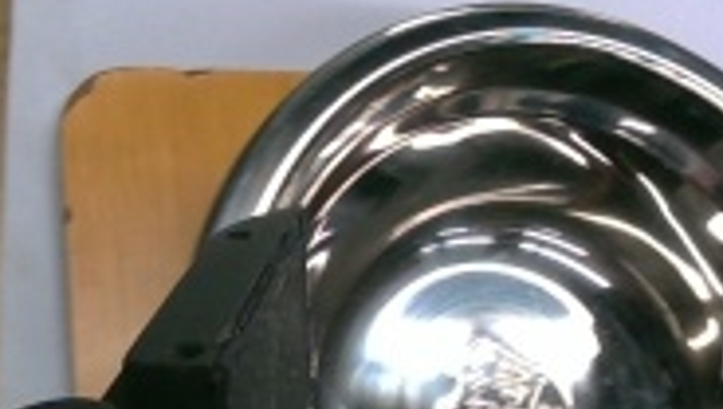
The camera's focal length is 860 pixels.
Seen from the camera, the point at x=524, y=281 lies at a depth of 180 mm.
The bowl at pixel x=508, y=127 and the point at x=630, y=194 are 31 mm apart.
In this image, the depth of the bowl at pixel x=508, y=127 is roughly 167 mm.
